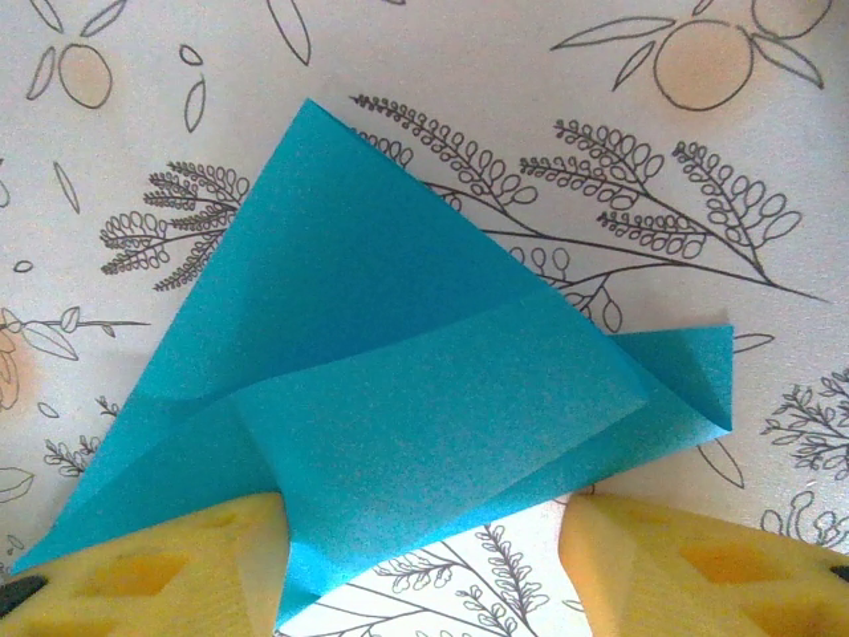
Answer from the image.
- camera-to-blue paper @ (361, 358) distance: 82 millimetres
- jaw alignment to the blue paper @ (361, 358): left 12 millimetres, then up 31 millimetres
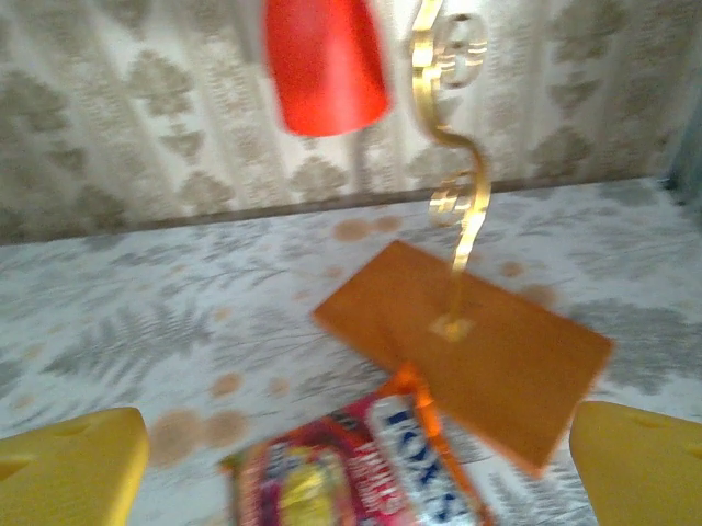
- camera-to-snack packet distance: 264 millimetres
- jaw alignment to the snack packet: right 10 millimetres, then down 153 millimetres
